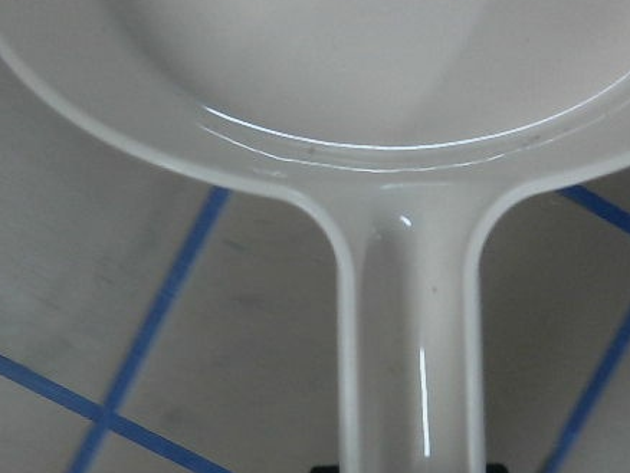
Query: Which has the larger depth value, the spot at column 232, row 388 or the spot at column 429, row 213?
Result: spot at column 232, row 388
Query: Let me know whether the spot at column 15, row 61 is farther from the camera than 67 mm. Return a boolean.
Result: true
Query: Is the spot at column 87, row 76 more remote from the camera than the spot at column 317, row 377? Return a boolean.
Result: false
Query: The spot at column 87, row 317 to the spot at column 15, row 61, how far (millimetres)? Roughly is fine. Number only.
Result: 234
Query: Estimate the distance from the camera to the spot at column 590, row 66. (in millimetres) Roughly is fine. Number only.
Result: 186
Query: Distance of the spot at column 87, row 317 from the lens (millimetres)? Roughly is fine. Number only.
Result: 362
